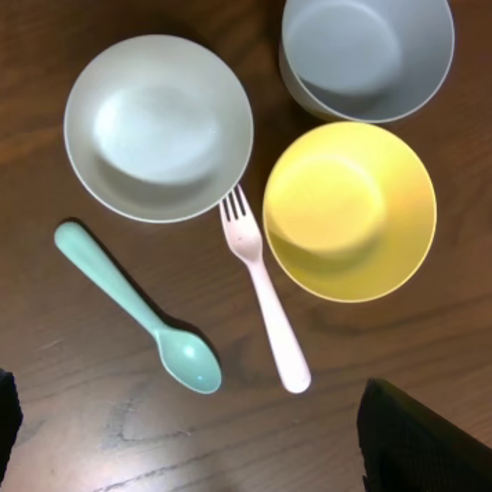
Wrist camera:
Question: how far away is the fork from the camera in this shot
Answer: 13.0 inches

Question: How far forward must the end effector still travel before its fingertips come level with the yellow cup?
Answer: 9.9 inches

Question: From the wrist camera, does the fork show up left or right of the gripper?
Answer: right

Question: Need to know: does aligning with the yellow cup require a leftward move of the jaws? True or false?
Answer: false

